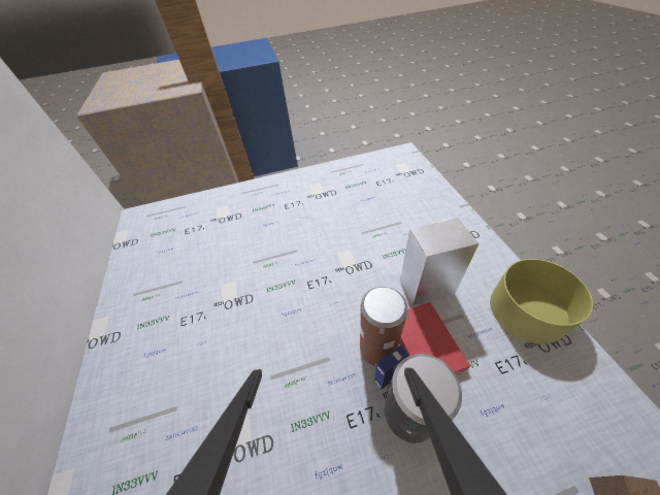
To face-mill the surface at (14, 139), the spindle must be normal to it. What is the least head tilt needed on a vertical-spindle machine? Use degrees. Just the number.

90

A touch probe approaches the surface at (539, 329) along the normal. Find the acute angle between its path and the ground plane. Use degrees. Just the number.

0

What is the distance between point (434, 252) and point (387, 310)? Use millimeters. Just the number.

113

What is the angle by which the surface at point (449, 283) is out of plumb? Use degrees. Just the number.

0

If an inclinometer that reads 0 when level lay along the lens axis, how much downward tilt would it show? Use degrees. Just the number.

50

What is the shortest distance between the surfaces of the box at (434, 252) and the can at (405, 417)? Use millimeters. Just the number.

124

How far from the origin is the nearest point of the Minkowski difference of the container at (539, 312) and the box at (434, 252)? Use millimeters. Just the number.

52

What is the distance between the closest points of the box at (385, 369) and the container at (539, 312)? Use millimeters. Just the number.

171

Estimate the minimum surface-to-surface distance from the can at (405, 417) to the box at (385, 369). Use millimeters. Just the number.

9

